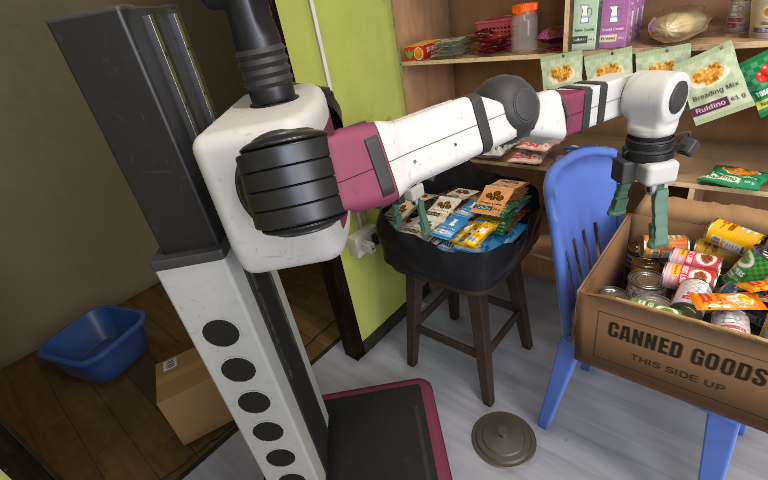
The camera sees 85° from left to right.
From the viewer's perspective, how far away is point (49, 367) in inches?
71.14

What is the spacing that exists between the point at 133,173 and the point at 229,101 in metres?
2.05

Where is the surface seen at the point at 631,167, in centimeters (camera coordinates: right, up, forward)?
(37.3, 10.9, 62.9)

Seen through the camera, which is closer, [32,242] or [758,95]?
[758,95]

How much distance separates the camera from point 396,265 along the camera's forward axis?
1193mm

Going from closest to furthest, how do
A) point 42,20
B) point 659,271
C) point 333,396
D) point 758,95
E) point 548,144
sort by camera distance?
point 758,95 → point 659,271 → point 333,396 → point 548,144 → point 42,20

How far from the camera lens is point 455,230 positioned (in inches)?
42.56

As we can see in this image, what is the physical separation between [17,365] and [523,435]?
84.01 inches

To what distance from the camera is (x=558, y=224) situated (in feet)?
2.73

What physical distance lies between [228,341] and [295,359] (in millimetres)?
216

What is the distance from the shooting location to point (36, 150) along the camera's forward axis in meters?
1.78

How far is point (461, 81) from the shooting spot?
5.168 feet

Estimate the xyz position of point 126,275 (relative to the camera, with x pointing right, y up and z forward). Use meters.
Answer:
(-1.330, -0.183, 2.156)

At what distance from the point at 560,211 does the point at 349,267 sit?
0.71 m

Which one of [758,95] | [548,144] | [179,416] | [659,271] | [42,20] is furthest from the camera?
[42,20]

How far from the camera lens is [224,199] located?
496 millimetres

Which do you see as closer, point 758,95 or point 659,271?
point 758,95

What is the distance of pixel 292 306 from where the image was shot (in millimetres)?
1898

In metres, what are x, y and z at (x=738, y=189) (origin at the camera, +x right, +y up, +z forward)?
(0.791, 0.113, 0.932)

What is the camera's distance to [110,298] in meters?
2.12

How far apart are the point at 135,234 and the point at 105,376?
2.537ft

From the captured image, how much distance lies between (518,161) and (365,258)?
0.59m

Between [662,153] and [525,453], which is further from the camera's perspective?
[525,453]
